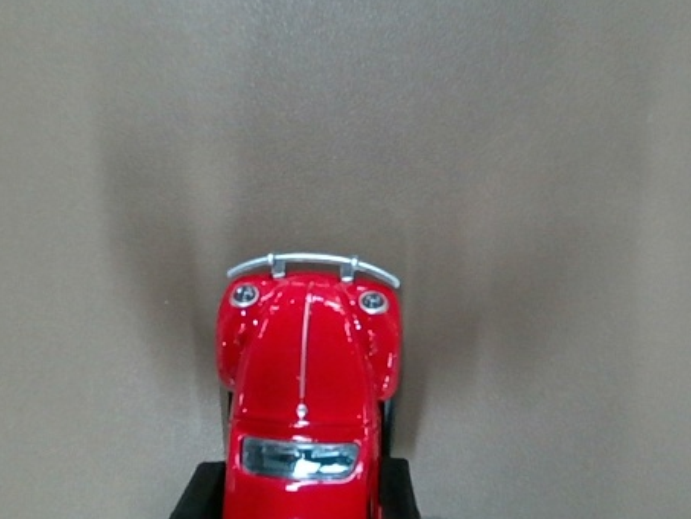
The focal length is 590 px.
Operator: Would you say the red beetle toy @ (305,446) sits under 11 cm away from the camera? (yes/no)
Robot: No.
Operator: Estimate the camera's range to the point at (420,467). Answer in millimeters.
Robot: 161 mm.
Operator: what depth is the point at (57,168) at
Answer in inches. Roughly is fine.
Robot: 6 in.
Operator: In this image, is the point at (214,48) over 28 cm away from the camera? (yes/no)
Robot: No.
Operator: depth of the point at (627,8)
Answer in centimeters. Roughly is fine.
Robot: 14 cm.
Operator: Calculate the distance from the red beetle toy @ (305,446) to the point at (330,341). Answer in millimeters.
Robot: 25 mm.
